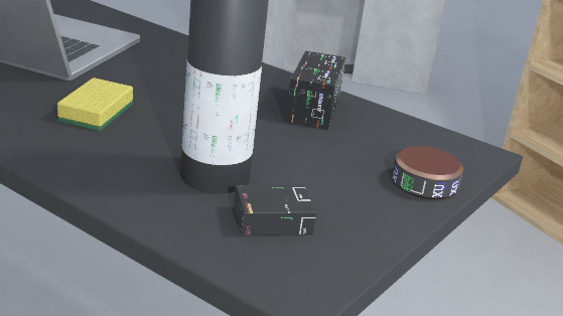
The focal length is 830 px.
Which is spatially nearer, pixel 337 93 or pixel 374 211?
pixel 374 211

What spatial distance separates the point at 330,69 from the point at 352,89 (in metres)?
1.753

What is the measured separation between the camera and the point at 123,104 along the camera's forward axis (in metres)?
1.170

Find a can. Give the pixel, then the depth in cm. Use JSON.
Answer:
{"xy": [427, 172], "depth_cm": 104.0}

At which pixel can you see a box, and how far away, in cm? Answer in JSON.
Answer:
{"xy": [315, 90], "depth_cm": 117.4}

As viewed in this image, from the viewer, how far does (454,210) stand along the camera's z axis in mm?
1034

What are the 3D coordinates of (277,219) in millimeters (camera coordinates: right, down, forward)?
(-5, 69, 930)

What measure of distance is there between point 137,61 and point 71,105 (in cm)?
25.7

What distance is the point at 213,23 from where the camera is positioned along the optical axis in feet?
2.978

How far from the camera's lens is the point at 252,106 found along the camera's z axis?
97.4cm

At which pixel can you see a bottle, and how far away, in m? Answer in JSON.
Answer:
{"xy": [224, 67], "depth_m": 0.929}

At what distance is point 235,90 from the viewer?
0.945 meters

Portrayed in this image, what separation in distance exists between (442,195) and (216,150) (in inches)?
11.48

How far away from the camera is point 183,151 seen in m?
1.007

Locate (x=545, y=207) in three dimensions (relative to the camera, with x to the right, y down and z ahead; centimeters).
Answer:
(71.6, 13.6, 231.6)

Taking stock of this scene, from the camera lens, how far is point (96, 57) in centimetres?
131.6

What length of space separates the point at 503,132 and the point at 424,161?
178.6 centimetres

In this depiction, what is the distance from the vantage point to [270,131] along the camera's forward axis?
46.25 inches

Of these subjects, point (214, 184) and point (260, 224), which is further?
point (214, 184)

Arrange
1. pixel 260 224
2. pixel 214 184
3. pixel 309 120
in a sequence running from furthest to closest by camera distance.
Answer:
pixel 309 120 > pixel 214 184 > pixel 260 224
